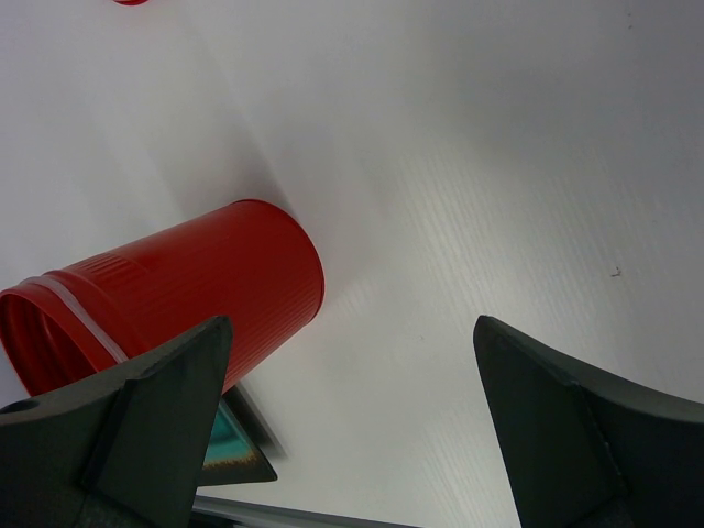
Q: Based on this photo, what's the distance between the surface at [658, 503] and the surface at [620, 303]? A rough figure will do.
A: 0.17m
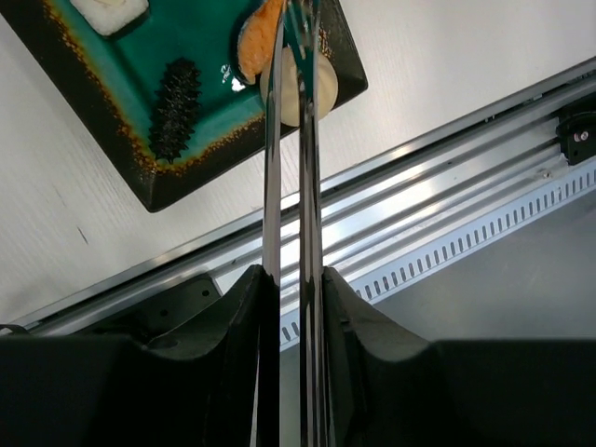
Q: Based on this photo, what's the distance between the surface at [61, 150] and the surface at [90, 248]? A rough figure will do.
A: 0.08m
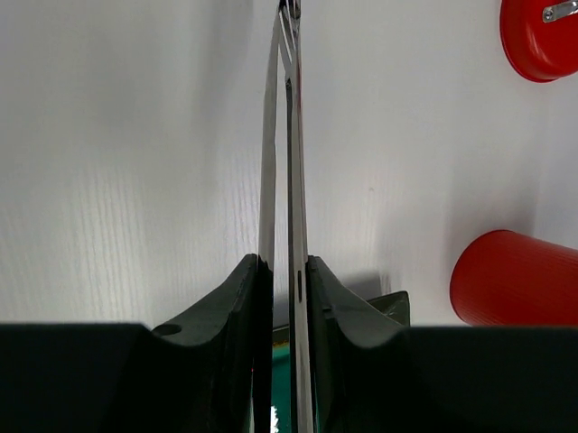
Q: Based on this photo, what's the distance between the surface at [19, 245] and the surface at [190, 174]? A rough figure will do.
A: 0.12m
